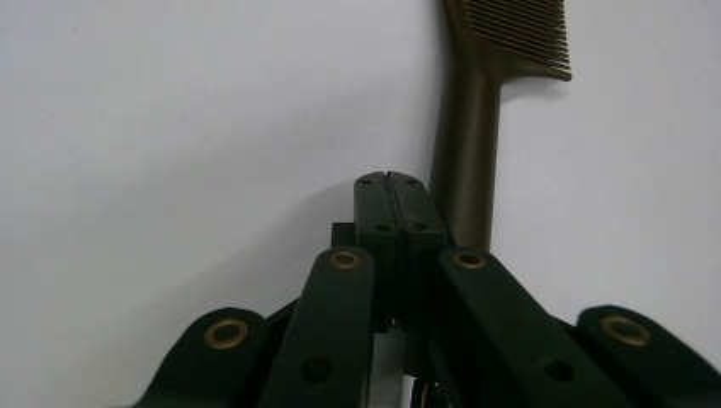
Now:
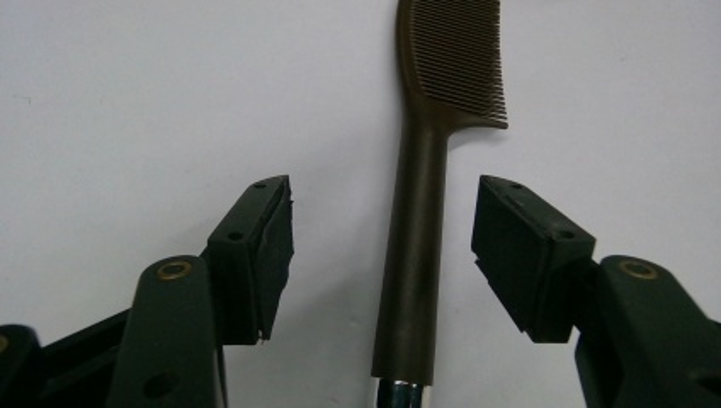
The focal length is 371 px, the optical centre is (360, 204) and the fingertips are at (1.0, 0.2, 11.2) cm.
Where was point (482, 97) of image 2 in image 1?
[544, 43]
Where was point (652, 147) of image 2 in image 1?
out of view
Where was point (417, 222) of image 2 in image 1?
[465, 187]
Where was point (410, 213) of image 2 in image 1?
[457, 175]
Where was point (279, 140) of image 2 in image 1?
[295, 85]
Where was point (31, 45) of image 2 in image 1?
out of view
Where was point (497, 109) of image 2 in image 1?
[560, 57]
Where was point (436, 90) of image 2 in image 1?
[489, 31]
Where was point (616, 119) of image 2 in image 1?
[697, 73]
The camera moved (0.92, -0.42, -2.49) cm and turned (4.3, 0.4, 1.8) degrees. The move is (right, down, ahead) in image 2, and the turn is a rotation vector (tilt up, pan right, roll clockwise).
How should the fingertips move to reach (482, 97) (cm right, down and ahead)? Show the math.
In image 1: (544, 43)
Lens distortion: small
Without the rotation = (544, 43) rotated by (-4.3, -0.4, -1.8) degrees = (531, 70)
Shift in x = 531 − 482 = 49 px
Pixels from centre = 531 − 360 = 171 px
Depth = (focal length × move right − pixels from centre × move ahead) / shift = (371 × 0.92 − 171 × (-2.49)) / 49 = (341.32 − (-425.79)) / 49 = 767.11 / 49 = 15.7 cm
Right of the camera = (x − centre x) × depth / focal length = (482 − 360) × 15.7 / 371 = 5.2 cm
Down from the camera = (y − centre y) × depth / focal length = (97 − 204) × 15.7 / 371 = -4.5 cm
Offset = (right, down, depth) − fingertips = (5.2, -4.5, 15.7) − (1.0, 0.2, 11.2) = (4.2, -4.7, 4.5) cm
Is that point where the fingertips would close? no
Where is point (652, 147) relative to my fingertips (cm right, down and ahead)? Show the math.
In image 1: out of view, so can't triangulate
Depth by eye ≈ 16.8 cm
Right of the camera ≈ 13.4 cm
Down from the camera ≈ -2.6 cm
Offset = (right, down, depth) − fingertips = (13.4, -2.6, 16.8) − (1.0, 0.2, 11.2) = (12.4, -2.8, 5.6) cm
Is that point where the fingertips would close? no
